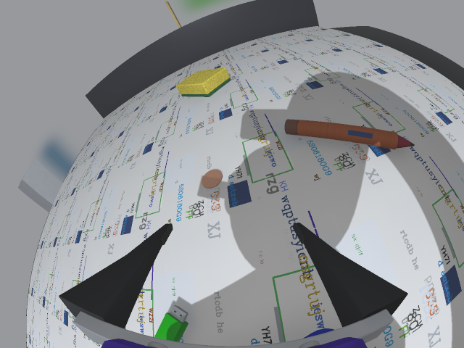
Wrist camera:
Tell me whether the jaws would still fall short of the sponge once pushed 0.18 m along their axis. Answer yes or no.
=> yes
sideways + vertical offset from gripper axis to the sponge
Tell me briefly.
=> It needs 0.055 m to the left and 0.150 m up.
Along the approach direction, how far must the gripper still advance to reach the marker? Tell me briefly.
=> The marker is 0.061 m ahead.
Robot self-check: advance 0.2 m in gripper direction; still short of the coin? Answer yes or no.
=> no
